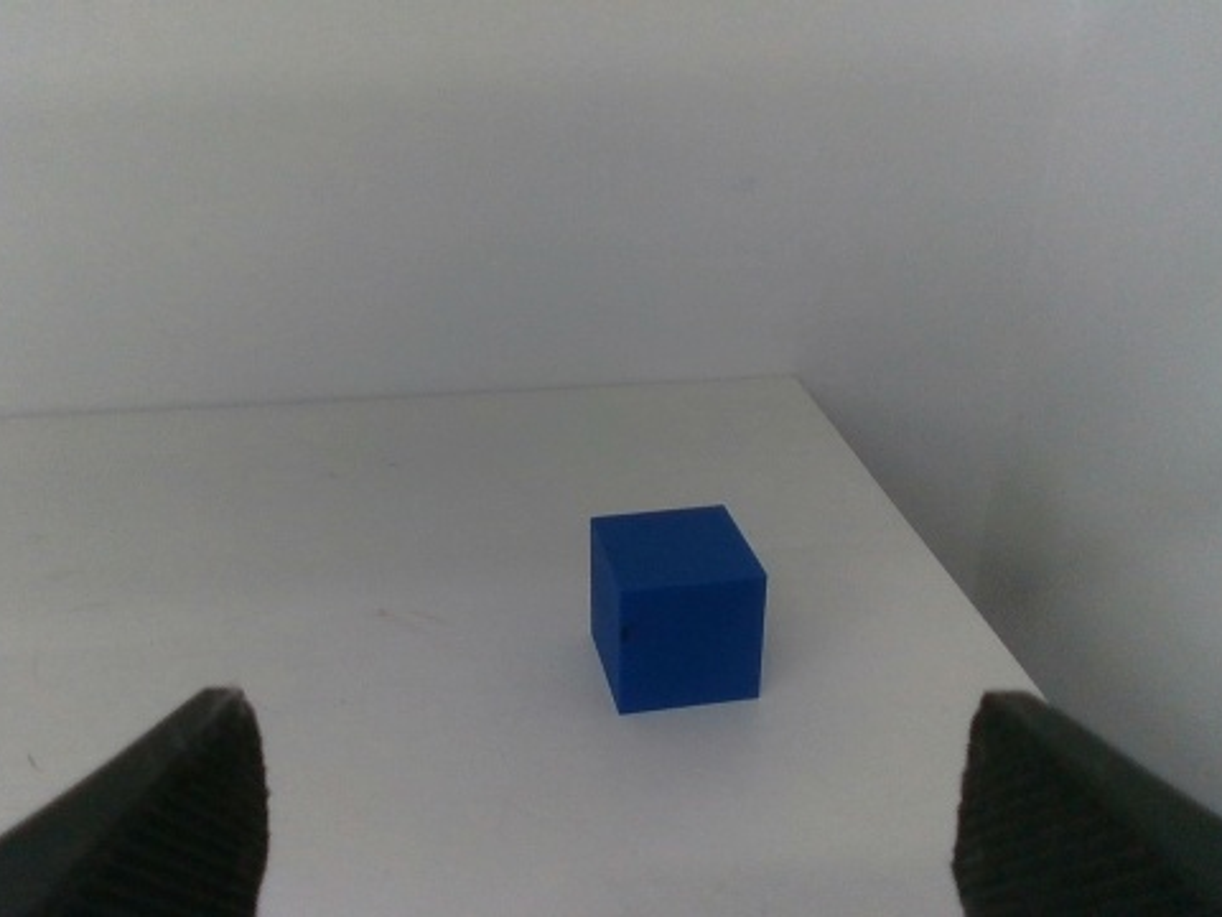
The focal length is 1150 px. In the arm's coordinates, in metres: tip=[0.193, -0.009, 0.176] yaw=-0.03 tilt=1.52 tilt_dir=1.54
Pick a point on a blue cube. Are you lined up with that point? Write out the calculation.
Blue cube: pixel (673, 607)
Where the gripper would land if it went straight down: below the picture
Offset right in the picture: about 0.030 m
Offset up in the picture: about 0.235 m
Picture right, in the arm's axes = (cos(yaw), sin(yaw)) = (cos(-0.03), sin(-0.03)) = (1.000, -0.030)
Picture up, in the arm's axes = (-sin(yaw), cos(yaw)) = (0.030, 1.000)
Move = offset right * picture right + offset up * picture up = 0.030 * (1.000, -0.030) + 0.235 * (0.030, 1.000) = (0.037, 0.234) m
New position = tip + move = (0.193, -0.009) + (0.037, 0.234) = (0.230, 0.225) m
Distance to move = sqrt(0.037^2 + 0.234^2) = 0.237 m
Lined up (within 0.02 m)? 0.237 >= 0.02, so no
